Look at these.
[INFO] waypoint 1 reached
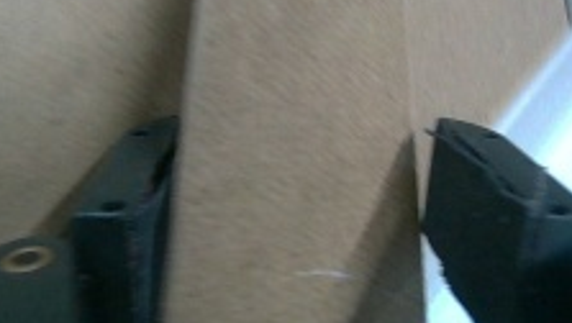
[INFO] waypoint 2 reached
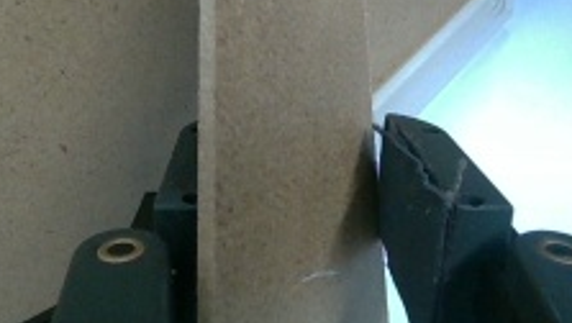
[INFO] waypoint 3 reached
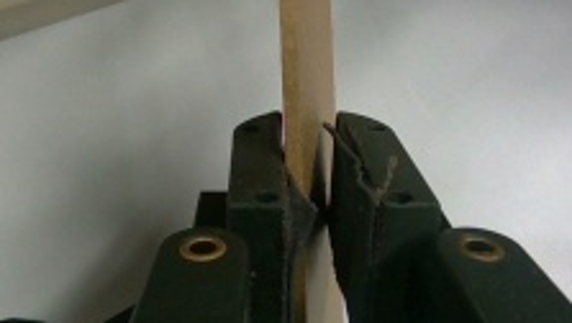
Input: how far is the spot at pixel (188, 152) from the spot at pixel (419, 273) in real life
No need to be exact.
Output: Roughly 11 centimeters.
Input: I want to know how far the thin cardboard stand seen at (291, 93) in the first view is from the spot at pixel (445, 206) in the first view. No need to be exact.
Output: Roughly 3 centimeters.
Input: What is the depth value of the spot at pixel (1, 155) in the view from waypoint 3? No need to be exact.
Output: Roughly 16 centimeters.
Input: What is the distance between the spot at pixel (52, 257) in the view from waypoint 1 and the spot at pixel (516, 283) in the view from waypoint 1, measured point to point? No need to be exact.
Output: Roughly 6 centimeters.
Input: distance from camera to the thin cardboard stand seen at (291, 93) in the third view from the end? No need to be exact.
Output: Roughly 9 centimeters.
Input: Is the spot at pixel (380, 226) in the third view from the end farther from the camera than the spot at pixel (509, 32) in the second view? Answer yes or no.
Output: No.
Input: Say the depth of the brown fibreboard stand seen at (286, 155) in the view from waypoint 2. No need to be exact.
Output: Roughly 8 centimeters.
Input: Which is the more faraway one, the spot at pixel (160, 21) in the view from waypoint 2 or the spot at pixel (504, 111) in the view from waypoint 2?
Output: The spot at pixel (504, 111) in the view from waypoint 2.
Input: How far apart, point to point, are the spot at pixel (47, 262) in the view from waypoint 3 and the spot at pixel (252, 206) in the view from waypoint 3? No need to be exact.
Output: Roughly 10 centimeters.
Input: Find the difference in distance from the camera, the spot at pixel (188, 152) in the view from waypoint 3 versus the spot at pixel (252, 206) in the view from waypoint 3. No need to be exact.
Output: Roughly 10 centimeters.
